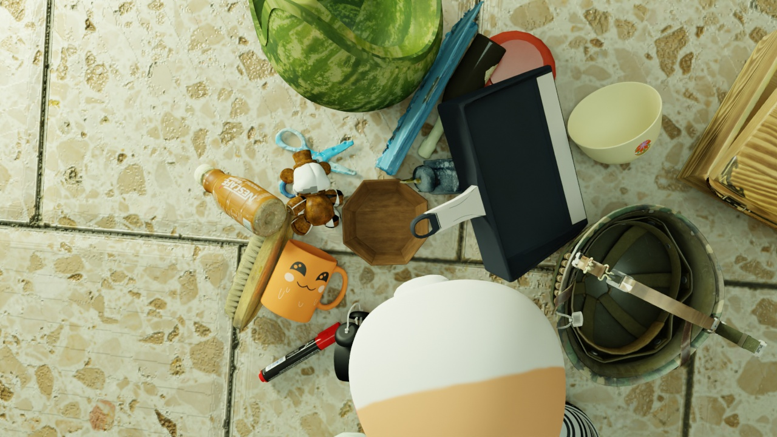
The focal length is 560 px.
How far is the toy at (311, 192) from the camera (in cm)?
79.9
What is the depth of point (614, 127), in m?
0.714
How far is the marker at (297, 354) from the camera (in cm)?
83.3
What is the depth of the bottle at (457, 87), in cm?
77.7
